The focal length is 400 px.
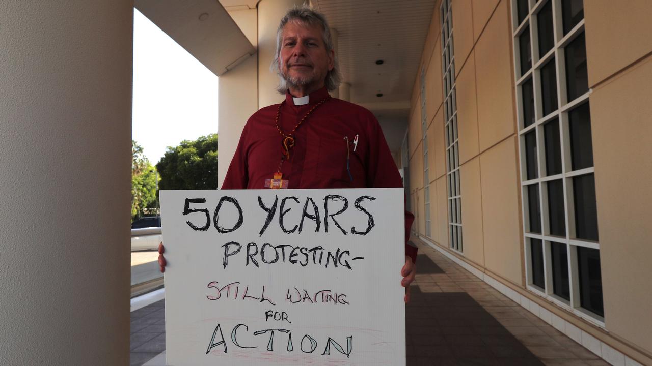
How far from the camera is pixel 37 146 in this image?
1.25m

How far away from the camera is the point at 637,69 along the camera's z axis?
207 cm

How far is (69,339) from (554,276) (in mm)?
3418

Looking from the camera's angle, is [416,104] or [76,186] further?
[416,104]

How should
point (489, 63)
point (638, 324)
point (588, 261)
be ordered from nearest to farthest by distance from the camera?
1. point (638, 324)
2. point (588, 261)
3. point (489, 63)

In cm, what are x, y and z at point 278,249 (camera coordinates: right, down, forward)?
(-13, 18, 105)

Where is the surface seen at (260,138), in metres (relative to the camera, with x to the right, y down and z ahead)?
(-0.22, -0.15, 1.36)

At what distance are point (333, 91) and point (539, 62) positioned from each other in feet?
8.85

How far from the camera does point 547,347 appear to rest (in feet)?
9.30

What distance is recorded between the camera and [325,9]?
9547 millimetres

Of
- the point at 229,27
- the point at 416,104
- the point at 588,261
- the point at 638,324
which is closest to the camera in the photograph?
the point at 638,324

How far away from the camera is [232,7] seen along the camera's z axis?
7.90 meters

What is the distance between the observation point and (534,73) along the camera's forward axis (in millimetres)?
3488

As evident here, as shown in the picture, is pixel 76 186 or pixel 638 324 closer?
pixel 76 186

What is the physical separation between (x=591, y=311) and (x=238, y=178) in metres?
2.67

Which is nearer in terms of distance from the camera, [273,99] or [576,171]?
[576,171]

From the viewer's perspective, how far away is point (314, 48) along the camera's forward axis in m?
1.38

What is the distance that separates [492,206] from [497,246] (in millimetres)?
496

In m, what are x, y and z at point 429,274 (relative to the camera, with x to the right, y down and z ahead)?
(1.62, 1.44, 6.26)

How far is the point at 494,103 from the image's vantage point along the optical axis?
462 cm

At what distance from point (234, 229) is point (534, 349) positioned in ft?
8.69

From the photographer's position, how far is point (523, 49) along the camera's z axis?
3.88m

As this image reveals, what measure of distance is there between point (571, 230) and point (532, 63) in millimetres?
1561
